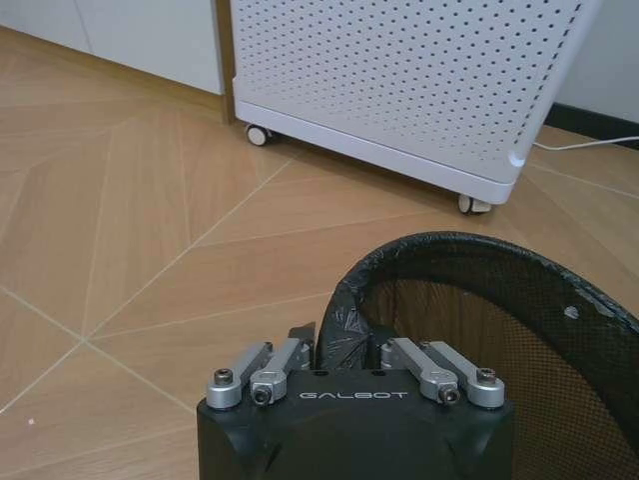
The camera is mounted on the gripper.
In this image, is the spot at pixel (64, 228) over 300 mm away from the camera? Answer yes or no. yes
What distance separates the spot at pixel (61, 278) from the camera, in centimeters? Somewhere near 56.8 cm.
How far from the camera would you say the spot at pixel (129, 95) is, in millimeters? Looks like 995 mm.
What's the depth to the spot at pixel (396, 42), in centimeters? That's 59.1 cm.
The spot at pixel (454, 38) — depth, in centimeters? The camera is 55.0 cm from the spot at pixel (454, 38).
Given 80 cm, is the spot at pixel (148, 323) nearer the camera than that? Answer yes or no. yes
